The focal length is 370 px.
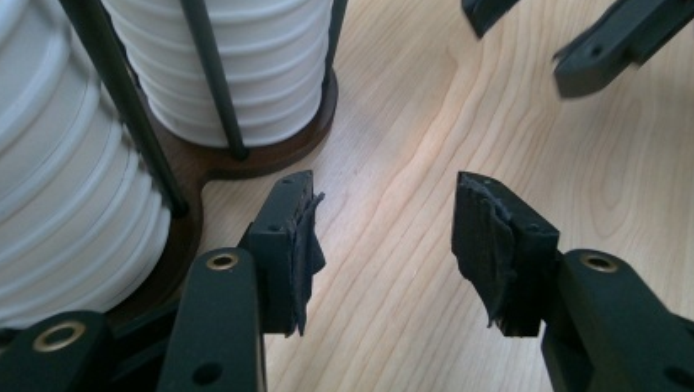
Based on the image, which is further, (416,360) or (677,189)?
(677,189)

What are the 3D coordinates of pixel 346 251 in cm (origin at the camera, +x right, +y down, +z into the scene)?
(0.0, 2.6, 17.4)

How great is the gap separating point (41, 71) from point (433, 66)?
21.3 centimetres

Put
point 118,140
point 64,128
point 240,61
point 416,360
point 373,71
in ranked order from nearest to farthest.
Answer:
1. point 64,128
2. point 118,140
3. point 240,61
4. point 416,360
5. point 373,71

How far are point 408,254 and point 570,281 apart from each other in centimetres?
11.3

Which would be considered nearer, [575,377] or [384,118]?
[575,377]

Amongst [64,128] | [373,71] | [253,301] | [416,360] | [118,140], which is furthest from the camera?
[373,71]

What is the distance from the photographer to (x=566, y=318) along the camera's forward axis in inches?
2.68

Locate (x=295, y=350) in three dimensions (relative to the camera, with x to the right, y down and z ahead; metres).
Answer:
(-0.021, 0.064, 0.151)

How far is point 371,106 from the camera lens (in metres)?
0.217

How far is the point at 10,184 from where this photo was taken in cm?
7.8

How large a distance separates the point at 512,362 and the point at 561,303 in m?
0.110

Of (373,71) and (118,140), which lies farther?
(373,71)

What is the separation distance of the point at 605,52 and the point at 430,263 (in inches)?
4.30

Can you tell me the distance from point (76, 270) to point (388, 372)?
11.9 centimetres

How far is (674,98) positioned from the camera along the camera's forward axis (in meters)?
0.262

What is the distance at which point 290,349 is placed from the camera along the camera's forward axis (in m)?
0.151

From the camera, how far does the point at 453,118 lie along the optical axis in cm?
22.2

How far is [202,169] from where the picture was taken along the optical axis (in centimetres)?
17.1

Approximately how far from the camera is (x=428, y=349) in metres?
0.159

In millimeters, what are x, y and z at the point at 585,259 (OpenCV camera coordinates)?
(46, 12, 69)

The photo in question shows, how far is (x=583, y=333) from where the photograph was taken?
0.197 feet

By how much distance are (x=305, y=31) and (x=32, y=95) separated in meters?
0.092
